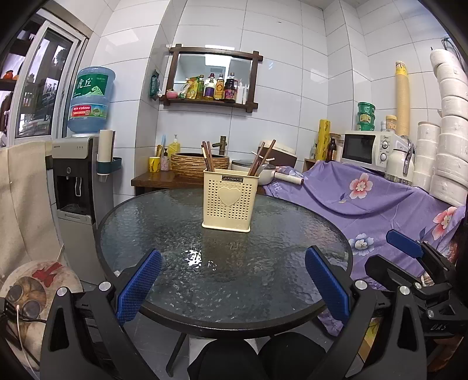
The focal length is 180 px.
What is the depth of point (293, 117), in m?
1.393
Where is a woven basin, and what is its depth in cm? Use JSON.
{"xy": [190, 165], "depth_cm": 98.9}
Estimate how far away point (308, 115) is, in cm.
139.8
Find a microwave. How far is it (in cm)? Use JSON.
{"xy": [368, 149], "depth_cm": 86.4}
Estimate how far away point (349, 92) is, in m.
1.056
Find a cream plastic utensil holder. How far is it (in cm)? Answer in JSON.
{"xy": [230, 191], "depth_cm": 45.4}
